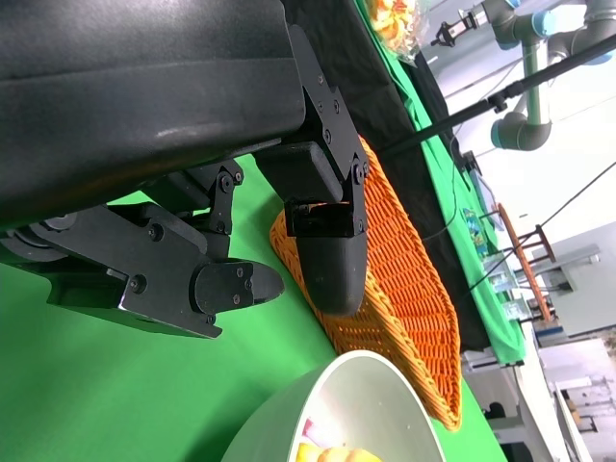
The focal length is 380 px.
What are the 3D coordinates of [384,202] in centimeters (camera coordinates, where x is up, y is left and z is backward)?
(3.6, -8.4, -45.8)

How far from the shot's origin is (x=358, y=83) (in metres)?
0.802

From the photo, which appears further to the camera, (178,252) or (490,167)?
(490,167)

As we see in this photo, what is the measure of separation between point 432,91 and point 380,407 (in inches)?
42.14

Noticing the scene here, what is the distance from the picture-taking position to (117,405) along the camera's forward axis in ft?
0.634

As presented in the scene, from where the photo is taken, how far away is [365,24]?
2.482ft

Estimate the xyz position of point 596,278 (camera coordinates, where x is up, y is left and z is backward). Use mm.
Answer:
(-153, -925, -1223)

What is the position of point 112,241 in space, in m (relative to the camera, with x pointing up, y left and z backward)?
(-0.002, 0.049, -0.091)

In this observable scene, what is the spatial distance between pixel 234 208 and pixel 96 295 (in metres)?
0.239

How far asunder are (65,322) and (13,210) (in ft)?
0.524

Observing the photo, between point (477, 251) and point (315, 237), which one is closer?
point (315, 237)

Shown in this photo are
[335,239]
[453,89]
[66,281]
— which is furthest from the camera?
[453,89]

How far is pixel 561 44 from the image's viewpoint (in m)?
1.322

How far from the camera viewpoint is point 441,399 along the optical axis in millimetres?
344

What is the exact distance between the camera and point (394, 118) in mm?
829

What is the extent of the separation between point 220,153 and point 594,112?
1984mm

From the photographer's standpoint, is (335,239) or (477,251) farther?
(477,251)

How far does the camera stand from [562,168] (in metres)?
1.703

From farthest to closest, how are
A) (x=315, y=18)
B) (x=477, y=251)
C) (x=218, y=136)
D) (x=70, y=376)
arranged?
(x=477, y=251) → (x=315, y=18) → (x=70, y=376) → (x=218, y=136)

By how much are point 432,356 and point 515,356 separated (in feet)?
2.084

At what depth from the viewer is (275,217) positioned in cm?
38.0

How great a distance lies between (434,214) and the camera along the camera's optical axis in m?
0.890

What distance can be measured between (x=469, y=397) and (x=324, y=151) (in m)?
0.718
